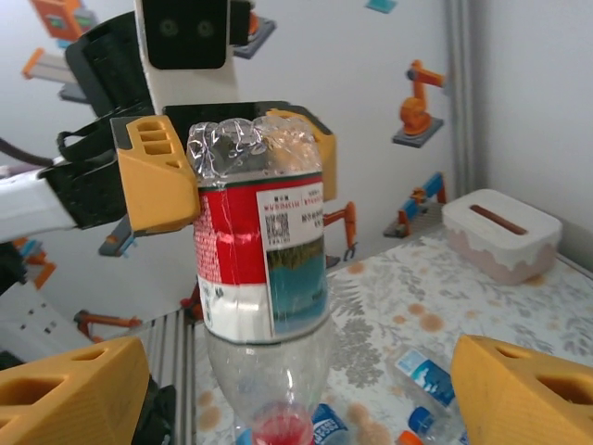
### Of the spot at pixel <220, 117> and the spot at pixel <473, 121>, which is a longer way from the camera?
The spot at pixel <473, 121>

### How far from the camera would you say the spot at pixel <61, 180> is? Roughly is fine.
29 centimetres

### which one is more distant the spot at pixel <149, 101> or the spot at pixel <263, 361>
The spot at pixel <149, 101>

